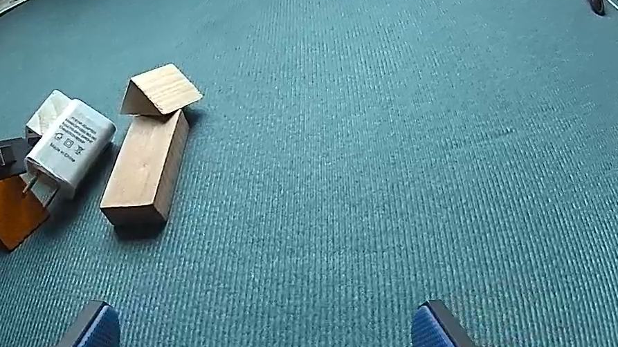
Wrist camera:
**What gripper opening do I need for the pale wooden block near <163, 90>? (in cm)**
~3.8 centimeters

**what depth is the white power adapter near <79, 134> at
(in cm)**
~19.6 centimeters

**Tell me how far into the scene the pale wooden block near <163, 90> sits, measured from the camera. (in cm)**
~20.7 centimeters

